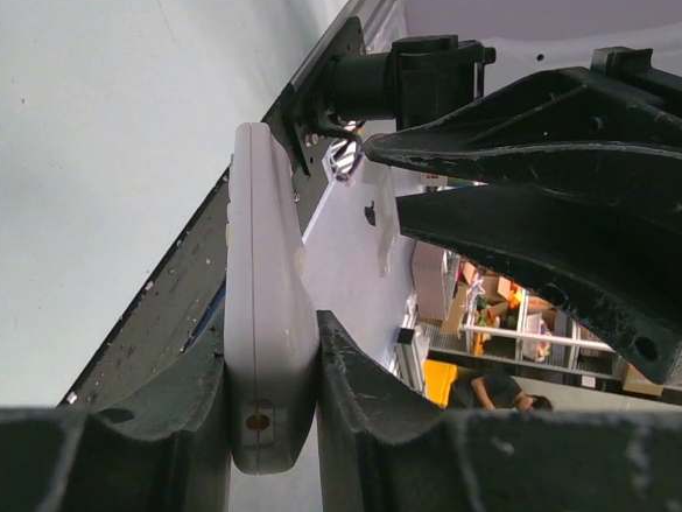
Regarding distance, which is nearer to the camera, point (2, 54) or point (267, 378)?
point (267, 378)

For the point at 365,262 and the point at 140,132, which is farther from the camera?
the point at 365,262

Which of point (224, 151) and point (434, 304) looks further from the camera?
point (434, 304)

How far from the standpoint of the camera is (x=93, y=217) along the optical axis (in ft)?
0.824

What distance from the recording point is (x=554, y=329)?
13.643ft

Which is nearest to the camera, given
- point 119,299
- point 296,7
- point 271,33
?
point 119,299

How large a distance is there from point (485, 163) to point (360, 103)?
0.320 meters

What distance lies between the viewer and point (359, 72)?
1.530 feet

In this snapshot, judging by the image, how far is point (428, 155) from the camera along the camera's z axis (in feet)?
0.606

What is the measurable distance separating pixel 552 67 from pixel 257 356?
40.3 cm

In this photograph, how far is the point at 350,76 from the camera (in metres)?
0.469

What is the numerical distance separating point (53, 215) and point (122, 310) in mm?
71

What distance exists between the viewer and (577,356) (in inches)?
163.49

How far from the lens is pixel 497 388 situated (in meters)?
4.108

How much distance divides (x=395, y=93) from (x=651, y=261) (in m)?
0.321

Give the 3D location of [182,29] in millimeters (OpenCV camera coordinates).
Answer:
(-99, -142, 303)

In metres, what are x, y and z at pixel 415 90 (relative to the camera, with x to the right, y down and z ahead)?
(0.062, -0.141, 0.436)

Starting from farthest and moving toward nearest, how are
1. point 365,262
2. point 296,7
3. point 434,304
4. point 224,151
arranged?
point 434,304
point 365,262
point 296,7
point 224,151

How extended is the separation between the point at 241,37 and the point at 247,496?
0.374m

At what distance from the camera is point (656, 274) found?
0.170 metres

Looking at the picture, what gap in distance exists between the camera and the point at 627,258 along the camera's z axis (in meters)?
0.178

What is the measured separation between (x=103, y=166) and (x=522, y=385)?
14.480 feet

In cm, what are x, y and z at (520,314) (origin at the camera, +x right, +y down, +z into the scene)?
(137.9, 45.2, 406.7)
